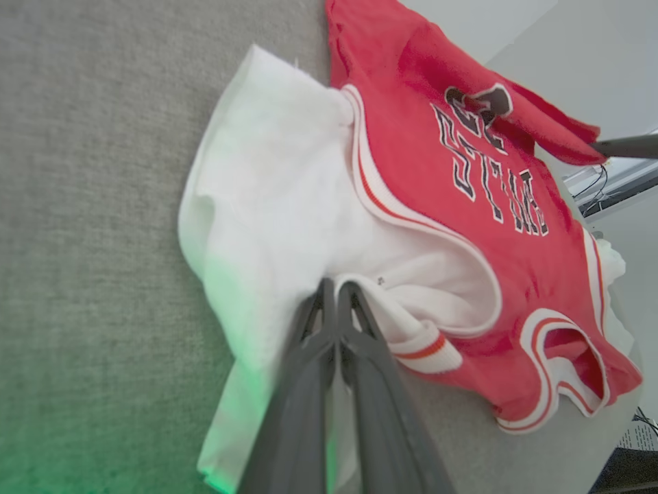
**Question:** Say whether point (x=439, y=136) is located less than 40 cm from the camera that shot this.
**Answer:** yes

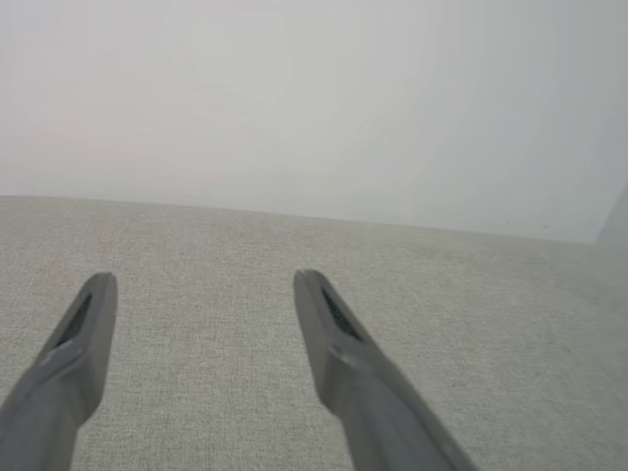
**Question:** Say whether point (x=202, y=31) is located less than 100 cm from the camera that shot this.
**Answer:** yes

